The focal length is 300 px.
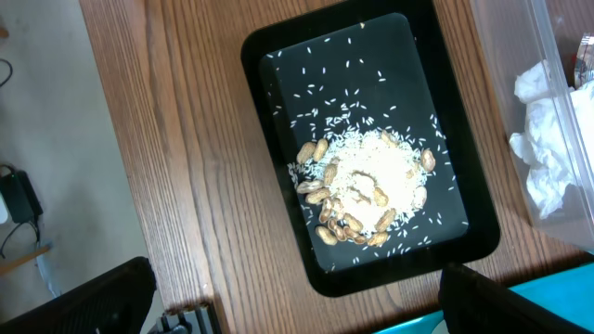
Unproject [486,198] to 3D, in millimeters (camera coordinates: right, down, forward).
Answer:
(179, 29, 283)

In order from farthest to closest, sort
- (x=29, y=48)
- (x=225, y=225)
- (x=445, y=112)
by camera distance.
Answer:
(x=29, y=48)
(x=225, y=225)
(x=445, y=112)

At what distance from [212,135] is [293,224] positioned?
132 mm

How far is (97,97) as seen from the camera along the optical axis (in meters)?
1.174

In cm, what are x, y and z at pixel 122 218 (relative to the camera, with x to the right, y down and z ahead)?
(-69.3, 20.0, 118.1)

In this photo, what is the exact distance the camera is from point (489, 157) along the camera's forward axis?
0.316 metres

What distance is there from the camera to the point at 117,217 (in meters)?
1.182

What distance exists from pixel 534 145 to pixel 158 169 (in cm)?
38.9

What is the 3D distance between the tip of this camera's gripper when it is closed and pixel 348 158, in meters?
0.233

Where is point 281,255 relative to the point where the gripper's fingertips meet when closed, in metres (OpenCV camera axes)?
(-0.017, 0.064, 0.240)

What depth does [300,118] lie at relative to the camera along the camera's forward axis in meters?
0.325

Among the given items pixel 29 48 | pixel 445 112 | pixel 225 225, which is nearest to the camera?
pixel 445 112

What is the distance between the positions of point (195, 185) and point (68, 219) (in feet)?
3.944

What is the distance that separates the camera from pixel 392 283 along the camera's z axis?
11.82 inches

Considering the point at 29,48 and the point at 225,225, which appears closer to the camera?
the point at 225,225

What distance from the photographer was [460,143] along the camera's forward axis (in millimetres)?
295

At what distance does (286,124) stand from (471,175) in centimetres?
19.4

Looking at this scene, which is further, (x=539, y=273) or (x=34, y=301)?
(x=34, y=301)

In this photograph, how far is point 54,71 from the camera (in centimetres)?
118.9

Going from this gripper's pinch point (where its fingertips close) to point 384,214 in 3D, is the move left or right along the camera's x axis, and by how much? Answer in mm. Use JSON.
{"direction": "right", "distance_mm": 91}

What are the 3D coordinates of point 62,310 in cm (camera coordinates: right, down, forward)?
(-4.8, 2.9, 6.1)

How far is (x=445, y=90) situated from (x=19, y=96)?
157.4 centimetres

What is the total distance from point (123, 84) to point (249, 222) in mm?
211

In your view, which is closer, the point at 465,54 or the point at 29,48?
the point at 465,54

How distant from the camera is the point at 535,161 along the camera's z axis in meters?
0.291

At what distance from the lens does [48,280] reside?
3.995 ft

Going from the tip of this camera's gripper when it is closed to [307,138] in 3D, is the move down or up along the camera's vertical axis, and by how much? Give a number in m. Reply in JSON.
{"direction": "up", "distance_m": 0.065}
